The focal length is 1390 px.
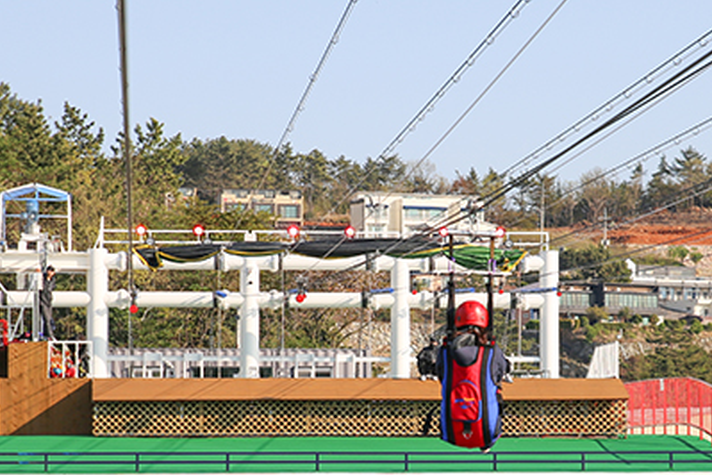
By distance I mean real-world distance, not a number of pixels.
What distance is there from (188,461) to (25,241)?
48.1ft

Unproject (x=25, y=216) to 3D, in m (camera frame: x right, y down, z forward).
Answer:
(-10.28, -0.59, 44.61)

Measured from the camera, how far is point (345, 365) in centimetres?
4198

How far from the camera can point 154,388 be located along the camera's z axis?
35.0 meters

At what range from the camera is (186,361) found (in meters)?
44.3

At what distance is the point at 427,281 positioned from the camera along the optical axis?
66.5 m

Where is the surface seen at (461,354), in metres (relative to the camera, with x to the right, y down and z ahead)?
(1.83, 2.03, 24.05)

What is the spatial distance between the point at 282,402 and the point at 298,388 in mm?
641

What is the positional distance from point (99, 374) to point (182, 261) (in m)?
6.54

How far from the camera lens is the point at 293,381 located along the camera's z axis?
35.2 metres

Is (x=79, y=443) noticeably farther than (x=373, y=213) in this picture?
No

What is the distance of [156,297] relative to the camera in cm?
4268

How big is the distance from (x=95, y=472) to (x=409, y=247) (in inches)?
567

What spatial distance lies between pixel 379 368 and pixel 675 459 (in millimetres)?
34816

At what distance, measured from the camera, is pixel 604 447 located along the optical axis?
32945 mm

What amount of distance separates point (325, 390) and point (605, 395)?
23.6 feet

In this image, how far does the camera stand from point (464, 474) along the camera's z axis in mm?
30890

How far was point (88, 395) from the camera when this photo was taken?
116ft

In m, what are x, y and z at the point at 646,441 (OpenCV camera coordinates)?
(7.12, 5.00, 33.50)
